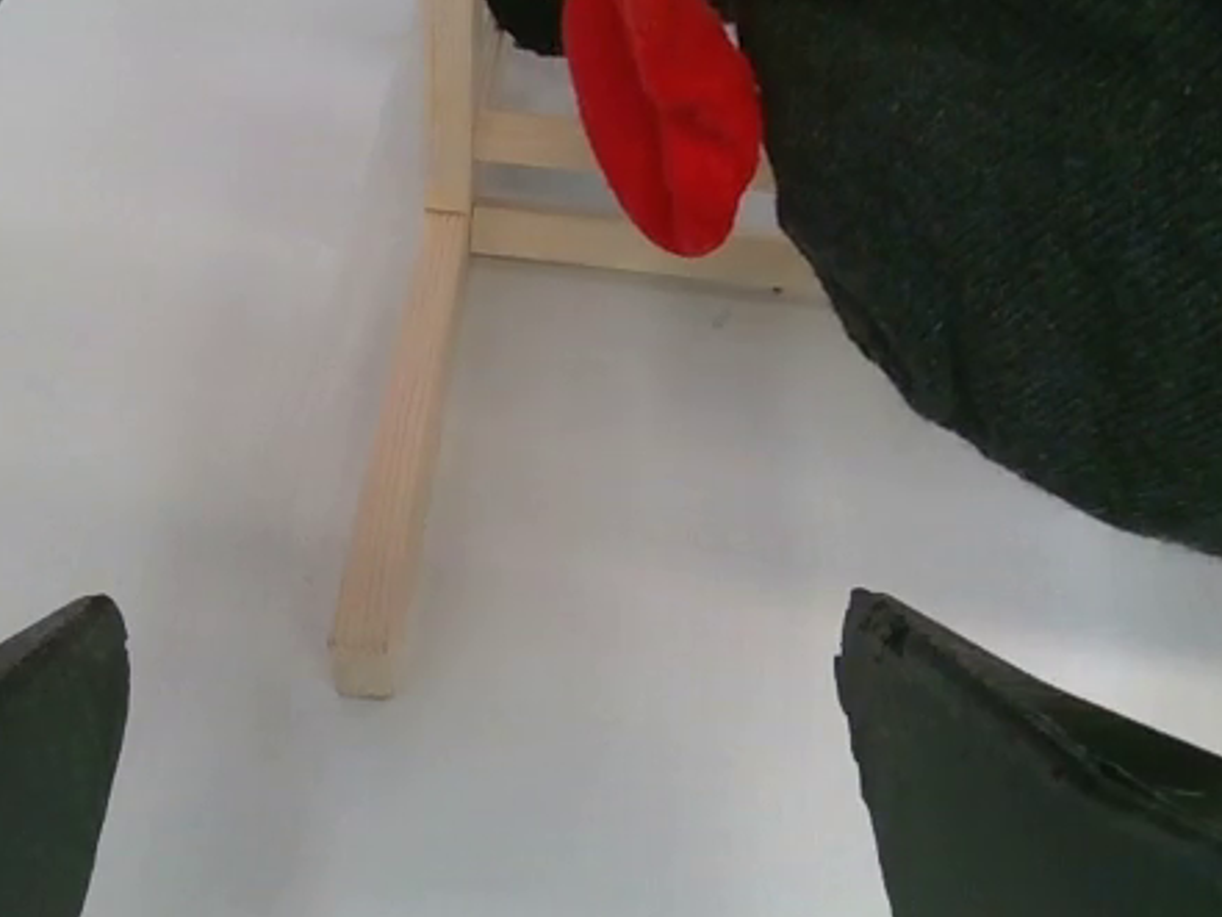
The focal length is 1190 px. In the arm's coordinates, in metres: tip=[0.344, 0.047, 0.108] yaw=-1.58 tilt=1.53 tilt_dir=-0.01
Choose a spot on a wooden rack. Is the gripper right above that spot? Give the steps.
Wooden rack: pixel (411, 369)
Going straight down, the gripper lands at: (466, 893)
Gap right in the picture ≈ -0.015 m
Gap up in the picture ≈ 0.119 m
Picture right, in the arm's axes = (cos(yaw), sin(yaw)) = (cos(-1.58), sin(-1.58)) = (-0.009, -1.000)
Picture up, in the arm's axes = (-sin(yaw), cos(yaw)) = (1.000, -0.009)
Move = gap right × picture right + gap up × picture up = -0.015 × (-0.009, -1.000) + 0.119 × (1.000, -0.009) = (0.119, 0.014) m
Goal = tip + move = (0.344, 0.047) + (0.119, 0.014) = (0.463, 0.061) m
Distance to move = √(0.119² + 0.014²) = 0.120 m
Lined up (within 0.02 m)? 0.120 ≥ 0.02, so no
